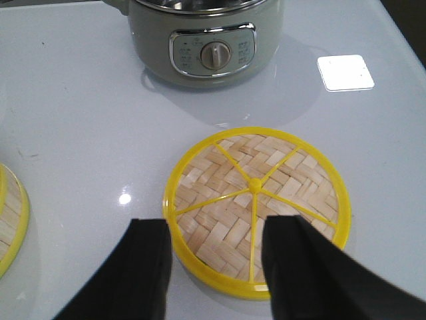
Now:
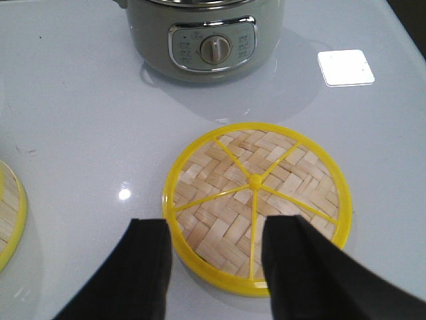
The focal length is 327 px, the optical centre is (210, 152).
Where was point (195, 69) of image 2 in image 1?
[195, 74]
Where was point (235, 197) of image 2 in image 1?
[235, 201]
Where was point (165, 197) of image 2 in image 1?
[166, 201]
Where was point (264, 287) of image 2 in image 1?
[264, 290]
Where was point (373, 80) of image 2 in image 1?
[372, 85]
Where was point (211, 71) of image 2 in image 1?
[211, 76]
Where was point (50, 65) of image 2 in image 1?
[53, 71]
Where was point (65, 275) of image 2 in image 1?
[67, 278]
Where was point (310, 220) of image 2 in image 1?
[310, 222]
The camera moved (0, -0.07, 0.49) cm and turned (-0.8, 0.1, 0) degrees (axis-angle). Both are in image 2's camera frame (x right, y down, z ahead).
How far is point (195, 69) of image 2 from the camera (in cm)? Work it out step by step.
In image 1: (195, 74)
Lens distortion: small
Without the rotation = (195, 74) rotated by (0.8, -0.1, 0) degrees = (194, 69)
Disparity in x = 194 − 195 = -1 px, too small to triangulate
Estimated depth ≈ 46.5 cm
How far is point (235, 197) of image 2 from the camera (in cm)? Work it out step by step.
In image 1: (235, 201)
Lens distortion: small
Without the rotation = (235, 201) rotated by (0.8, -0.1, 0) degrees = (234, 196)
Disparity in x = 234 − 235 = -1 px, too small to triangulate
Estimated depth ≈ 37.0 cm
